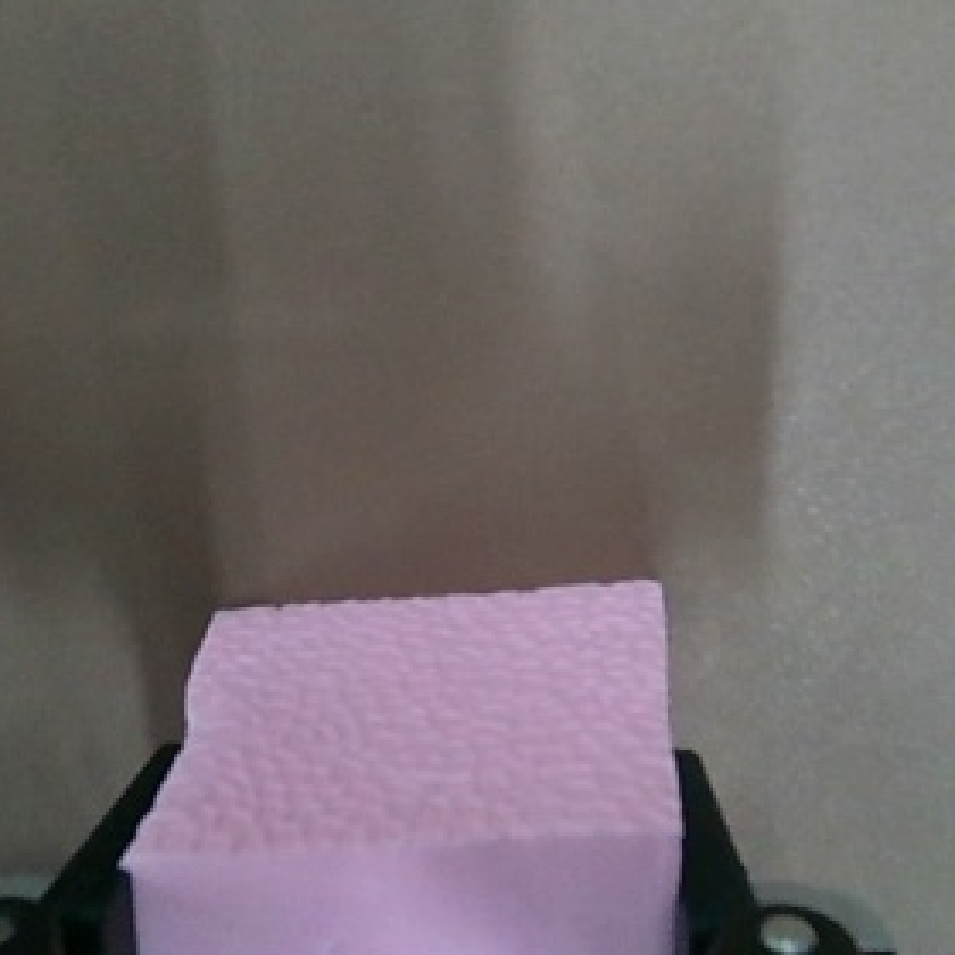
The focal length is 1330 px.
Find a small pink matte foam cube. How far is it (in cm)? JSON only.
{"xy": [404, 861], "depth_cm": 12.3}
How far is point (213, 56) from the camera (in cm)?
16.1
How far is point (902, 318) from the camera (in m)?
0.167
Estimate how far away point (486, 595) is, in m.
0.177
